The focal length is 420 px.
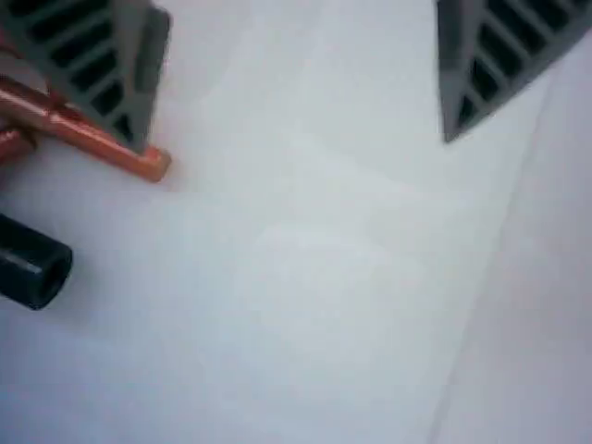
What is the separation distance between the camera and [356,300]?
0.23 m

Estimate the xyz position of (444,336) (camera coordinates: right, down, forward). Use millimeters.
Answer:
(81, 62, 228)

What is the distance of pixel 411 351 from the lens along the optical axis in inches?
8.90

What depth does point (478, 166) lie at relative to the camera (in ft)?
0.77

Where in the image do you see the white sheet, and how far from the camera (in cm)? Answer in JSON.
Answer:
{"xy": [324, 278], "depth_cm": 23.0}

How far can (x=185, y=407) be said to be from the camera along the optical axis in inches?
8.54

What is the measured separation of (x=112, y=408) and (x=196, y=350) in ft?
0.16

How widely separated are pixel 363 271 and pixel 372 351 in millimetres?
43

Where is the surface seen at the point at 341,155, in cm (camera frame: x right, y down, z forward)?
(2.6, -3.8, 23.7)

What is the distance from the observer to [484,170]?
0.23 meters

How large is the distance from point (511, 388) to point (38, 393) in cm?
24.8

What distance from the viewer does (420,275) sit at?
0.760 feet

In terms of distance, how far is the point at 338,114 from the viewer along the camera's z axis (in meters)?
0.24

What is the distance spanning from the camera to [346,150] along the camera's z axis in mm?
238

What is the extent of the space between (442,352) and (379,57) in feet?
0.55
